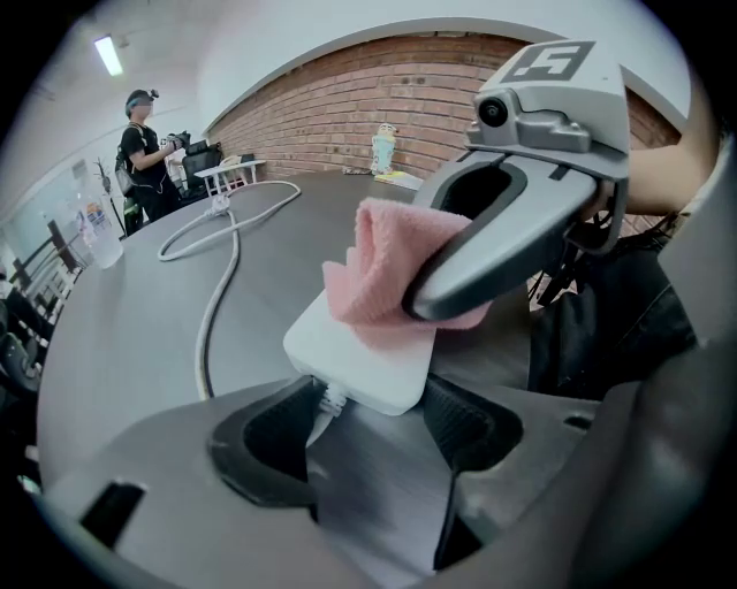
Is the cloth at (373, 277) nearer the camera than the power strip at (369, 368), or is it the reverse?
the cloth

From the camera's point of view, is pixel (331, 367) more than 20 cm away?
nope

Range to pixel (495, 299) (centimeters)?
17.7 cm

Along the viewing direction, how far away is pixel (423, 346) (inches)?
3.9 in

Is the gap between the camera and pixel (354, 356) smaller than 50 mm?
nope

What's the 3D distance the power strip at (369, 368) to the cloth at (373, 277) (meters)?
0.055 m

